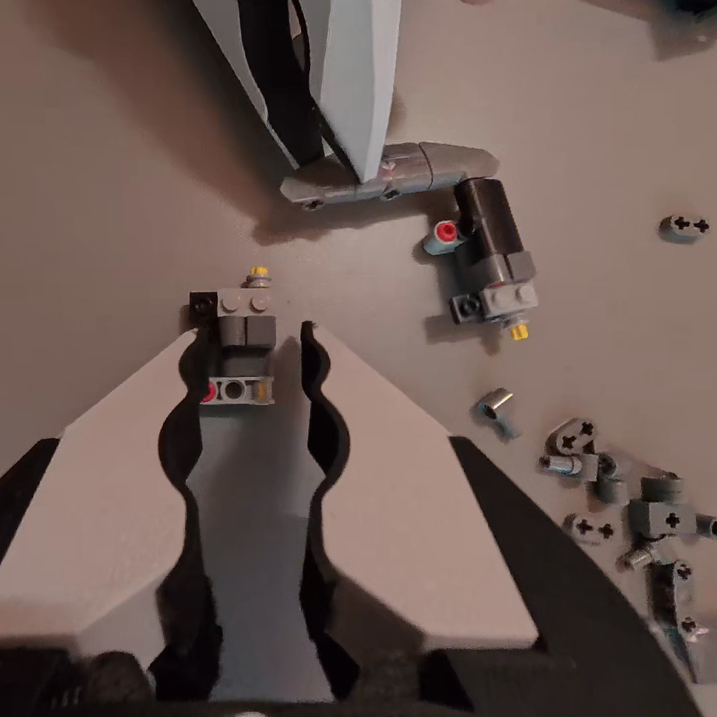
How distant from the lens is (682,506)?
0.186 metres

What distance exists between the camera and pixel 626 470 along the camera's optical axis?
0.598ft

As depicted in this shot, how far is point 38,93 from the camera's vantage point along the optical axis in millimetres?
142

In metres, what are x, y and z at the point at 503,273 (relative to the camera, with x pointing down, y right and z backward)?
(-0.024, 0.039, -0.164)

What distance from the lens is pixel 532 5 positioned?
198 mm

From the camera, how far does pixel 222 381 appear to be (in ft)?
0.473

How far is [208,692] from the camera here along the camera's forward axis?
0.140m

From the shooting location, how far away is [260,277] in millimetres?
151

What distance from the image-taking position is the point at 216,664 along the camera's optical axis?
14.2 centimetres

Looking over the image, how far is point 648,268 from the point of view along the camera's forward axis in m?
0.202

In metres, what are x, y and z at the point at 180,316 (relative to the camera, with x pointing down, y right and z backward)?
(-0.012, -0.054, -0.149)

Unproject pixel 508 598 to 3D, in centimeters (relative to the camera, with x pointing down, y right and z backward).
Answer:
(3.1, 1.8, -7.1)
